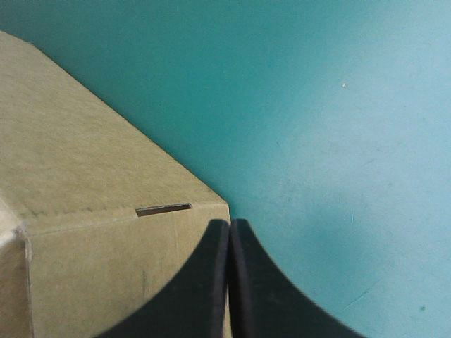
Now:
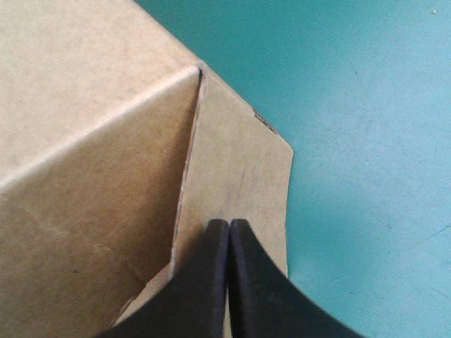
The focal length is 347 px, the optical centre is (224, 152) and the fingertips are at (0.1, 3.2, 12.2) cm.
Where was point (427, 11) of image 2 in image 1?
[338, 85]
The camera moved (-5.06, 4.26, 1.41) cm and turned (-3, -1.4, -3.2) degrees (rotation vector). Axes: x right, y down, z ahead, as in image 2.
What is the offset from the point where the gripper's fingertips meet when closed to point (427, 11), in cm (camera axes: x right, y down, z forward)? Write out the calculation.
Match in image 1: (338, 85)
Lens distortion: small
With the camera's turn undone = (338, 85) rotated by (3, 1.4, 3.2) degrees = (353, 72)
Disparity in x = 353 - 427 = -74 px
Pixels from centre = 353 - 224 = 129 px
Depth = (focal length * move right - pixels from centre * move ahead) / disparity = (347 * (-5.06) - 129 * 1.41) / (-74) = (-1755.82 - 181.89) / (-74) = -1937.71 / (-74) = 26.2 cm
Right of the camera ~ 15.1 cm
Down from the camera ~ -10.5 cm
From the fingertips = (right, down, depth) - fingertips = (15.1, -10.5, 26.2) - (0.1, 3.2, 12.2) = (15.0, -13.7, 14.0) cm
Between the fingers? no
